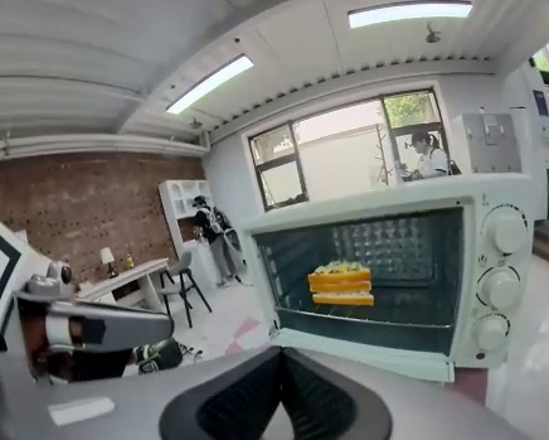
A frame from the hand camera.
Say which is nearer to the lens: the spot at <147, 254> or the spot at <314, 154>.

The spot at <147, 254> sits closer.

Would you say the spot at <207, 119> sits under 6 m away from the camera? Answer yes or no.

Yes

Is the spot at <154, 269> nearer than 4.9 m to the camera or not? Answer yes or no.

Yes

